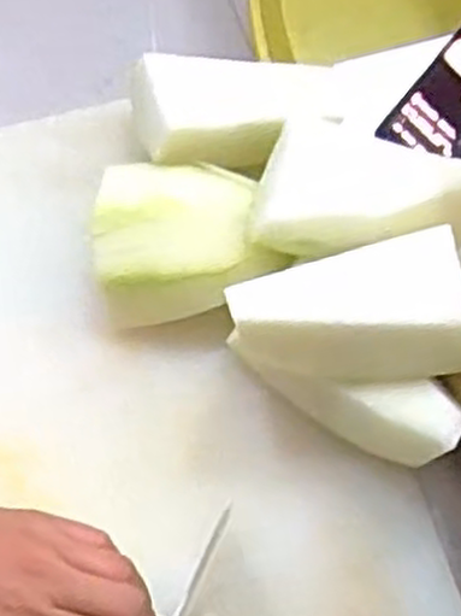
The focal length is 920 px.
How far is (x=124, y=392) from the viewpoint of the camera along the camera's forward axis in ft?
1.911

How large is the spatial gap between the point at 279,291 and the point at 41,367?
16.9cm

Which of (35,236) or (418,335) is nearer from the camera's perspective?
(418,335)

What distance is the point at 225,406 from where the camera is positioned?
57.9 cm

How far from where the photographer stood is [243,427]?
1.886 ft

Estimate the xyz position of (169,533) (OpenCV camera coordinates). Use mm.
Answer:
(-38, 138, 554)

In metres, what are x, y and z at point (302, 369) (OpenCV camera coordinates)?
(0.042, 0.037, 0.539)

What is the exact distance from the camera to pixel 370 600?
0.534 meters

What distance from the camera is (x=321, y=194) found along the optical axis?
22.49 inches

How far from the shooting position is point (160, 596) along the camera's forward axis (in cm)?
53.9

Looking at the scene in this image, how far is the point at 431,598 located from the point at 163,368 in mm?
215

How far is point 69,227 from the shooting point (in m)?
0.605

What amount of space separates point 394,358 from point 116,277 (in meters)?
0.176

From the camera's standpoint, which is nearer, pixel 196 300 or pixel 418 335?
pixel 418 335

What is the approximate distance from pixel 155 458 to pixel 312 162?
0.210 m

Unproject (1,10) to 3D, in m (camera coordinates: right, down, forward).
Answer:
(-0.467, -0.603, 1.908)

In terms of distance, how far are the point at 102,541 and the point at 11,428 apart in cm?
13.1

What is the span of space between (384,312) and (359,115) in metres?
0.161

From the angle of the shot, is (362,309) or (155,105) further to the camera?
(155,105)

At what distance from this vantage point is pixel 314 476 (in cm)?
56.4

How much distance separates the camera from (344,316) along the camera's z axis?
514 mm
